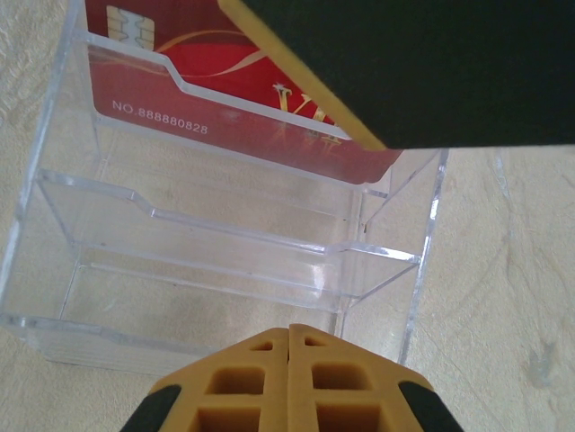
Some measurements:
Q1. Camera-to-spot at column 544, row 316 range? Reply in plain English.
A1. I'd estimate 0.167m.

Q2. What's the depth of the spot at column 141, row 185 in this frame? Reply in plain English.
A2. Estimated at 0.133m.

Q3. How far does the spot at column 203, row 326 lie from the point of view of this shot? Reply in plain English.
A3. 0.129m or so.

Q4. The spot at column 566, row 270 from the spot at column 141, row 185, distance? Reply in plain English.
A4. Around 0.206m, point to point.

Q5. distance from the spot at column 199, row 243 to the spot at column 142, row 168? Reply in plain English.
A5. 0.036m

Q6. From the viewpoint of this shot, is the spot at column 199, row 243 under 0.08m away?
A6. no

